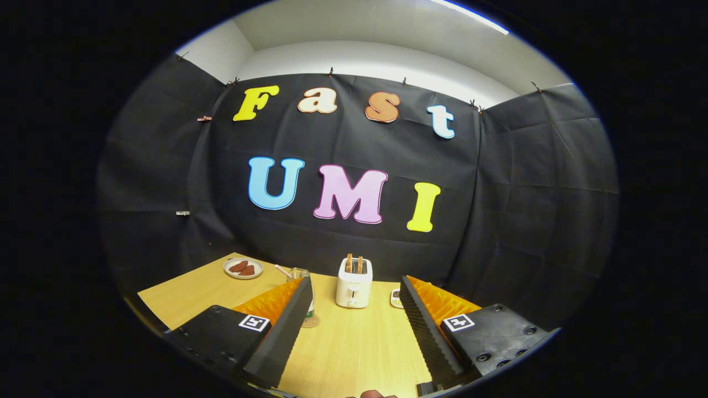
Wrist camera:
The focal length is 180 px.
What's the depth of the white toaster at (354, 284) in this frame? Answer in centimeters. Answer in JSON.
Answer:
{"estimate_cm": 55.5}
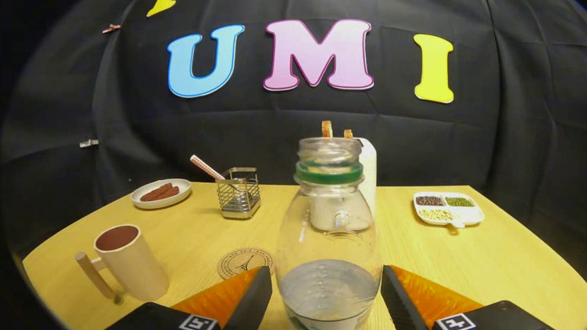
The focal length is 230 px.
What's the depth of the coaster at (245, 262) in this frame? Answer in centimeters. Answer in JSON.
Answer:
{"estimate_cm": 29.6}
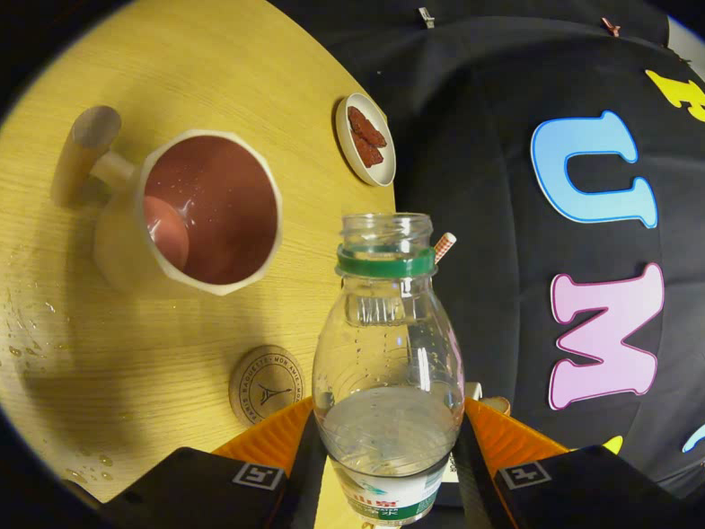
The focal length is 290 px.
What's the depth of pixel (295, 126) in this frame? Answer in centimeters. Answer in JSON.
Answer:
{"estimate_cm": 38.5}
